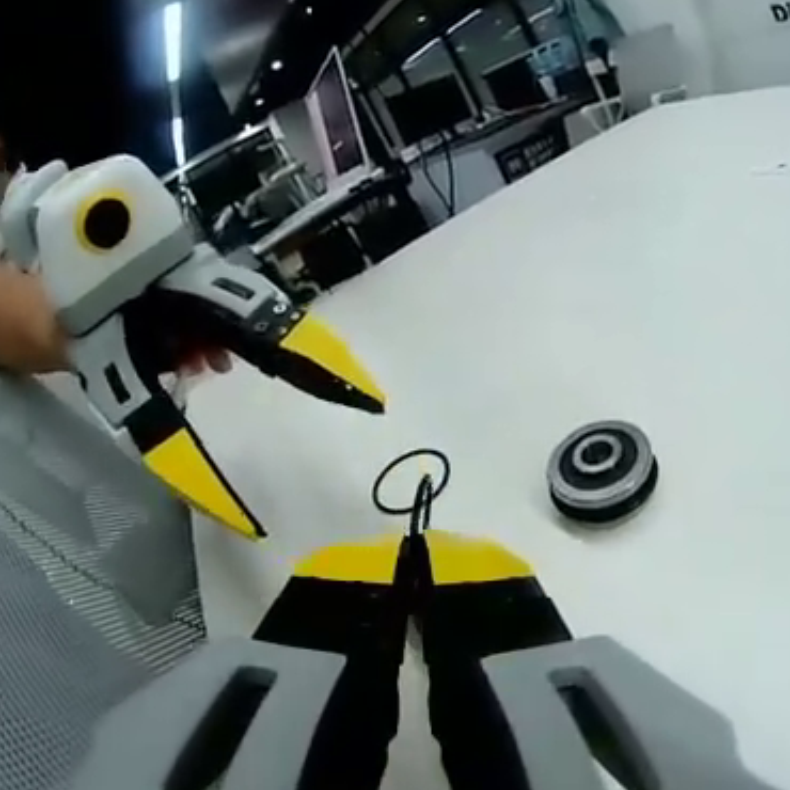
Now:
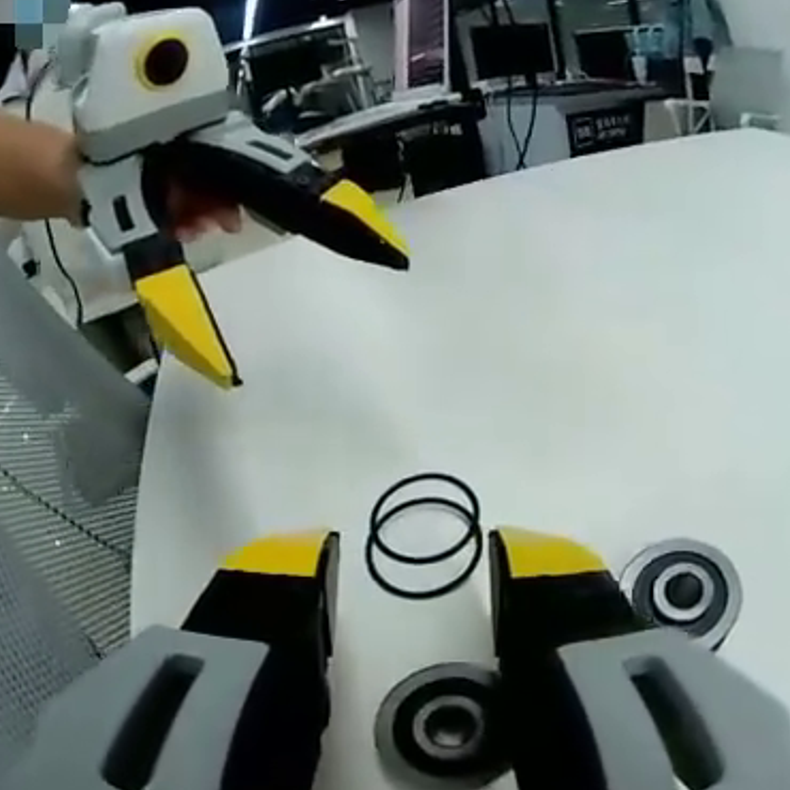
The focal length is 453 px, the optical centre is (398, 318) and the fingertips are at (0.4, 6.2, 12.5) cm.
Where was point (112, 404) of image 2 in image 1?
[158, 510]
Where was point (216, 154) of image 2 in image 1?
[188, 300]
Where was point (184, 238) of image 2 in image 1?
[188, 375]
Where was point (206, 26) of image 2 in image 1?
[137, 173]
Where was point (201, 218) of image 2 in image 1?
[199, 355]
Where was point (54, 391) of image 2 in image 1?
[109, 504]
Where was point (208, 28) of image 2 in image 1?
[139, 173]
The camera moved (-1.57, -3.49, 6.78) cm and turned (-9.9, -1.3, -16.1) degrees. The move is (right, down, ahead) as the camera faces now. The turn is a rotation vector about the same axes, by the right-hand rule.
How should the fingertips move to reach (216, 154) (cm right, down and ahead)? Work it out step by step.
Match in image 1: (188, 300)
Lens distortion: too large to triangulate
Estimated depth: about 19.5 cm
Right of the camera: about -8.7 cm
Down from the camera: about -7.9 cm
Offset = (right, down, depth) - fingertips = (-8.7, -7.9, 19.5) - (0.4, 6.2, 12.5) = (-9.1, -14.1, 7.0) cm
Between the fingers? no
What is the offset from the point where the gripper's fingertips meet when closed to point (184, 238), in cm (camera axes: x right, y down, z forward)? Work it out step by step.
Match in image 1: (188, 375)
Lens distortion: too large to triangulate
Estimated depth: about 23.4 cm
Right of the camera: about -12.1 cm
Down from the camera: about -4.6 cm
Offset = (right, down, depth) - fingertips = (-12.1, -4.6, 23.4) - (0.4, 6.2, 12.5) = (-12.5, -10.8, 10.9) cm
Between the fingers? no
